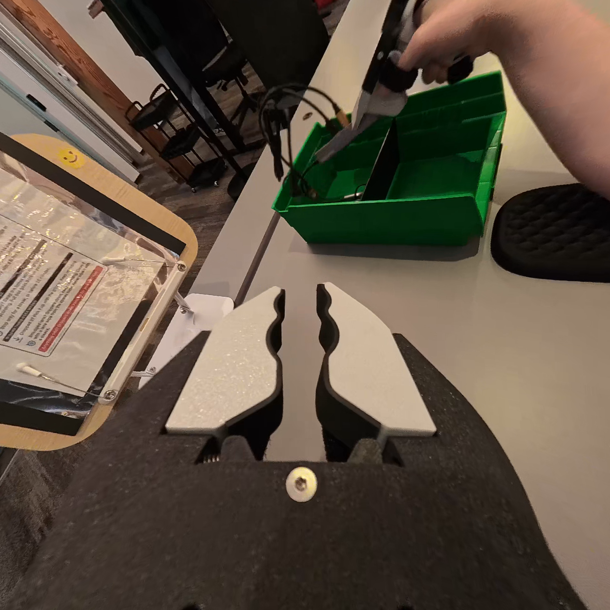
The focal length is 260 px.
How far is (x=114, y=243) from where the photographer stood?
0.347 meters

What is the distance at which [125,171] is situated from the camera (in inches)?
135.88

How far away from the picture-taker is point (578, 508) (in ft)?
0.683

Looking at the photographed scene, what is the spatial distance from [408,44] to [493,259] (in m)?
0.265

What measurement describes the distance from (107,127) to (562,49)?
16.744 feet

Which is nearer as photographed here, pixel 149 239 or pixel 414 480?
pixel 414 480

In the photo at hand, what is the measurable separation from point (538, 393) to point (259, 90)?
382.9 centimetres

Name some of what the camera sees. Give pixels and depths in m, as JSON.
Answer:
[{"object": "grey table", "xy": [462, 346], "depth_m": 0.298}, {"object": "dark divider", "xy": [379, 168], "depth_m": 0.404}, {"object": "green bin", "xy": [379, 224], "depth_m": 0.363}]

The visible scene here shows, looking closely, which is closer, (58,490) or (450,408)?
(450,408)

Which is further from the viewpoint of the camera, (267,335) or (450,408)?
(267,335)

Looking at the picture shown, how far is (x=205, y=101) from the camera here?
212.1cm

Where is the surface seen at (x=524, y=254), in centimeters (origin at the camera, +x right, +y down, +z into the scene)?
(25.3, -5.9, 29.6)

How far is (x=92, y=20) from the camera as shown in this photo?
331.1 cm

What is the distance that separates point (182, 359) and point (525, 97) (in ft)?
1.290

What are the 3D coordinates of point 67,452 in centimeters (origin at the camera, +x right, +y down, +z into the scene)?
(-157.1, 97.7, 169.1)

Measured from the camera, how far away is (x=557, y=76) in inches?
9.25

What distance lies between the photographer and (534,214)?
0.311 meters

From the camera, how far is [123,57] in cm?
356.2
